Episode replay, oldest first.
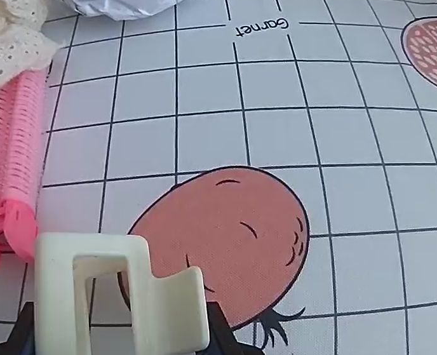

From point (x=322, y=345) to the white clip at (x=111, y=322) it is 8 centimetres.
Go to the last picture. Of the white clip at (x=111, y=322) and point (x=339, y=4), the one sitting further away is point (x=339, y=4).
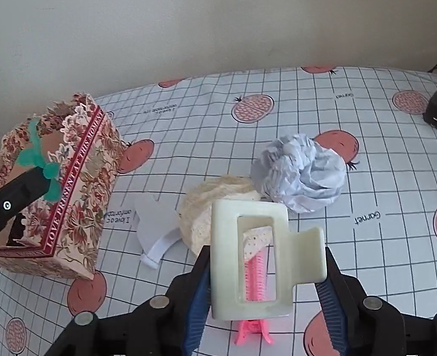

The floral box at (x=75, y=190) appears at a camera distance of 29 centimetres.
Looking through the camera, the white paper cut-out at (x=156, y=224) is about 28 centimetres away.
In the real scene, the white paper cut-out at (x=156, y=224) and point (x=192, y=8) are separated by 41 centimetres, point to point.
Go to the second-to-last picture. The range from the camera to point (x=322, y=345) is 12 centimetres.
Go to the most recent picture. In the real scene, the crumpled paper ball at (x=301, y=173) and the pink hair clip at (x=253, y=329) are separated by 15 centimetres, point to point.
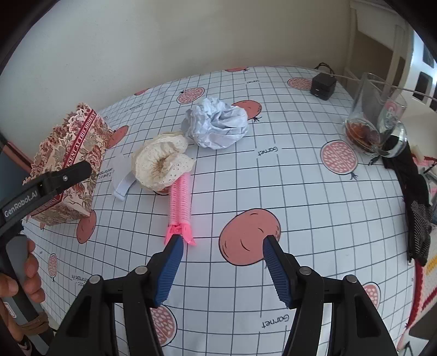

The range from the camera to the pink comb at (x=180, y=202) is 19 centimetres.
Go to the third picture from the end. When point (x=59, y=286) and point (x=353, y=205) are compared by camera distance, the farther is point (x=353, y=205).
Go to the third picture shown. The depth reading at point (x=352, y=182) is 18 centimetres.
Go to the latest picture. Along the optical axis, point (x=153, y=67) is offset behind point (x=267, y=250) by 29 centimetres.
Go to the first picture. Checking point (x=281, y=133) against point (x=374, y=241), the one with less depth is point (x=374, y=241).
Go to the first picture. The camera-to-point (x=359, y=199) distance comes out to 15 centimetres.
